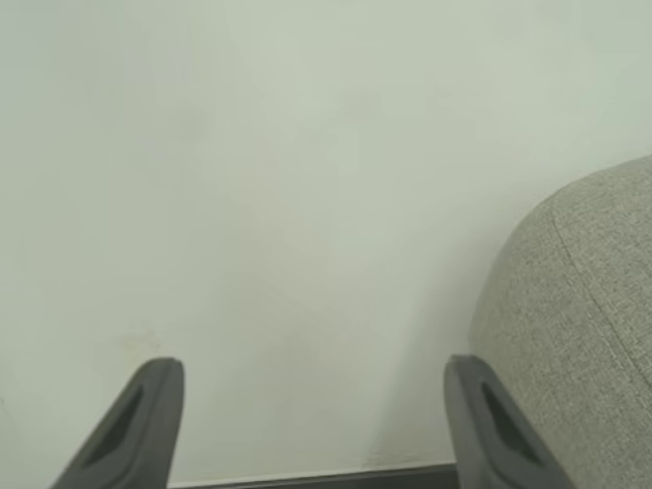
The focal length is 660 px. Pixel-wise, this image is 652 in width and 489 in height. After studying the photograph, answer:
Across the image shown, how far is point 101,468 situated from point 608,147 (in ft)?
1.307

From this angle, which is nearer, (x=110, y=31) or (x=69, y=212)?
(x=110, y=31)

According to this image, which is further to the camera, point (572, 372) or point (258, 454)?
point (258, 454)

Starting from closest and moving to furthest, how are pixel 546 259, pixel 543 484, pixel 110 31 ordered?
1. pixel 543 484
2. pixel 546 259
3. pixel 110 31

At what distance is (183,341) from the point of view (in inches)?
19.59

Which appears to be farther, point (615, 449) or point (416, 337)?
point (416, 337)

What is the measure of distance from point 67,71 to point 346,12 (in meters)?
0.167

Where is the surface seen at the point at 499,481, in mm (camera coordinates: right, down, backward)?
(24, 32, -85)

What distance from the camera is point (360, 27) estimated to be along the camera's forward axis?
1.298ft

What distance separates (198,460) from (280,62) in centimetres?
33.6

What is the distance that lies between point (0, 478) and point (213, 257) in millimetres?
315

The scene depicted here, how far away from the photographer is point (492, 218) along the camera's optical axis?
0.442 m

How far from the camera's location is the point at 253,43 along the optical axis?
1.319 feet

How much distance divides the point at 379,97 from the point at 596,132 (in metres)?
0.133

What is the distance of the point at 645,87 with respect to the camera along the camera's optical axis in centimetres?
39.9

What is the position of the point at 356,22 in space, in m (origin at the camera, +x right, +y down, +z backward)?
(0.018, -0.123, -0.394)

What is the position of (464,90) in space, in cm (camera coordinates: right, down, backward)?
(8.2, -8.9, -40.6)

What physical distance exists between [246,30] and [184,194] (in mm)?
109

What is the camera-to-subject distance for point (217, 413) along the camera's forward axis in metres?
0.530

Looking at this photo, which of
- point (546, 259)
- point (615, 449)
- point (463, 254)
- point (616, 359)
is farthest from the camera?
point (463, 254)

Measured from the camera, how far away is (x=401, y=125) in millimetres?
418

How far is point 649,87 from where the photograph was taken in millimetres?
399

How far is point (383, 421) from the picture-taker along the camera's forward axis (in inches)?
20.69
